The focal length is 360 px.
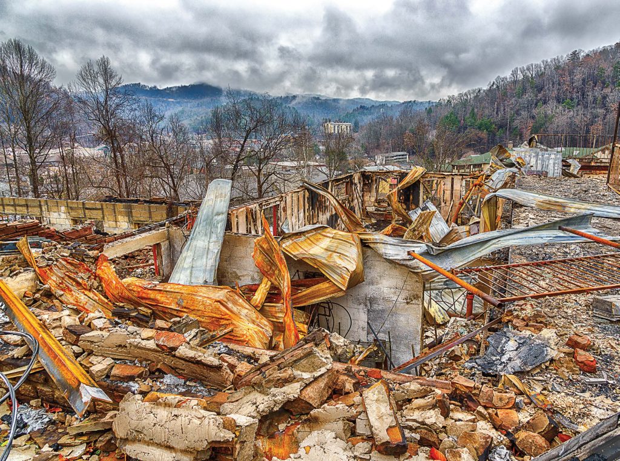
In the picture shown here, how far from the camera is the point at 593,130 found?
4694cm

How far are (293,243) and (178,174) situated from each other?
760 inches

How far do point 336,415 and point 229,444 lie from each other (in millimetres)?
811

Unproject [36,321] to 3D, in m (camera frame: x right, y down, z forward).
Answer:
(-3.20, 1.06, 4.20)

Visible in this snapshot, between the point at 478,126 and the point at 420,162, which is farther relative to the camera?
the point at 478,126

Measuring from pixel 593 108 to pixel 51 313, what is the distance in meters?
72.9

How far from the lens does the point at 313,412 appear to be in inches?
109

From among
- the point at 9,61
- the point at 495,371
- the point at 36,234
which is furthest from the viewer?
the point at 9,61

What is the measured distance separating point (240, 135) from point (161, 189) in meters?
8.51

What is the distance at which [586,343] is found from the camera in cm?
333

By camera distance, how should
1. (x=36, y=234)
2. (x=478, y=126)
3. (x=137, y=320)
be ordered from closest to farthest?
(x=137, y=320), (x=36, y=234), (x=478, y=126)

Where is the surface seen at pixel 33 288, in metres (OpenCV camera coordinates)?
(-4.33, 0.90, 5.62)

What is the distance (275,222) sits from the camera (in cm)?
959

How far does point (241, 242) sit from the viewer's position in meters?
6.90

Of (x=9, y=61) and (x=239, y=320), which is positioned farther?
(x=9, y=61)

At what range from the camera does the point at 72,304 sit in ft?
18.0

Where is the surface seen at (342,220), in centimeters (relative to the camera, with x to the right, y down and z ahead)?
(66, -19, 714)

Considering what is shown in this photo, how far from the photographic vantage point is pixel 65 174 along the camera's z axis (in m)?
24.4

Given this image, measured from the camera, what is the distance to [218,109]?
25766mm

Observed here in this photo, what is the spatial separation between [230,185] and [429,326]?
5.20 m

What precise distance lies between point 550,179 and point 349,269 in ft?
38.7

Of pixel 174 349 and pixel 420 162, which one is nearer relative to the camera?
pixel 174 349

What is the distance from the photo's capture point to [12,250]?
22.9 feet
